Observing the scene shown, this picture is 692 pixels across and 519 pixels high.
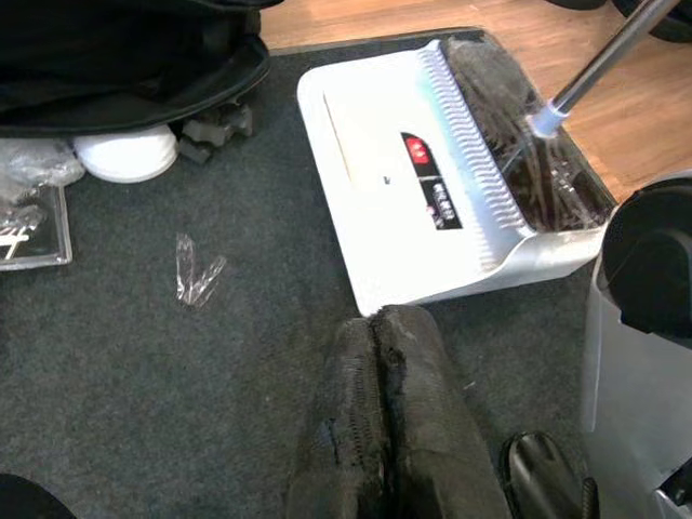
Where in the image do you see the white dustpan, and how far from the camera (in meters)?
(388,185), 0.435 meters

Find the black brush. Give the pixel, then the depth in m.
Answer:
[520, 141], 0.393 m

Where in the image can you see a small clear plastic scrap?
(195, 289)

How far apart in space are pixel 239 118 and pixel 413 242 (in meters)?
0.219

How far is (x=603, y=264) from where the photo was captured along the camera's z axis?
26.6 cm

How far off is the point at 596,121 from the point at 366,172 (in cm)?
40.9

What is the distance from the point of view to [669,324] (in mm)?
225

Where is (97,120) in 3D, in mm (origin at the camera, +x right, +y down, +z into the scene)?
(-215, -119, 374)

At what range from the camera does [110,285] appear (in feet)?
1.218

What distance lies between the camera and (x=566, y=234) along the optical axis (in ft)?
1.167

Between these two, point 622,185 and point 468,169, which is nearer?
point 468,169

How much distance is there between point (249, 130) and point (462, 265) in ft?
0.845

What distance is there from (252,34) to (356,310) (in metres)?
0.301

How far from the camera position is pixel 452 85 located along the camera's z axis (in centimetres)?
41.9

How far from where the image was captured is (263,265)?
40.9cm

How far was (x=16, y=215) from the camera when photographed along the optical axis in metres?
0.357

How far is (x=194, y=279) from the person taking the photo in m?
0.388

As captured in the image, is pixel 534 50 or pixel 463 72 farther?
pixel 534 50

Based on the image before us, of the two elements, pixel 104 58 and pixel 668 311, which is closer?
pixel 668 311

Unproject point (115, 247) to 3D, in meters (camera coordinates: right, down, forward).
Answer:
(-0.207, -0.011, 0.387)
